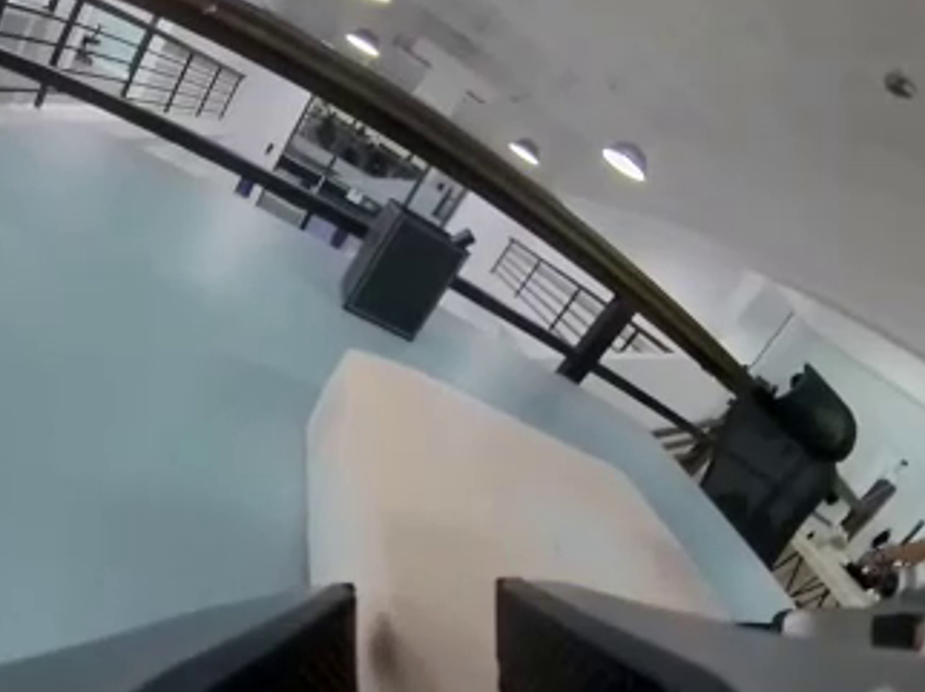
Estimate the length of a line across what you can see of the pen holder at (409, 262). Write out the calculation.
Actual size: about 9.6 cm
Edges: (359, 250), (444, 292)
Apparent size = sqrt((444 - 359)^2 + (292 - 250)^2) = 95 px
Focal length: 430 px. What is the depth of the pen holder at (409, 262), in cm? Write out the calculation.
Depth = focal length * actual size / apparent size = 430 * 9.6 / 95 = 43.5 cm
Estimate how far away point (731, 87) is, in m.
3.14
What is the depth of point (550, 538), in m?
0.19
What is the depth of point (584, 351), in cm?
95.2
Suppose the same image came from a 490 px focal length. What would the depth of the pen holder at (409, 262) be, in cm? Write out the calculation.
Depth = focal length * actual size / apparent size = 490 * 9.6 / 95 = 49.5 cm
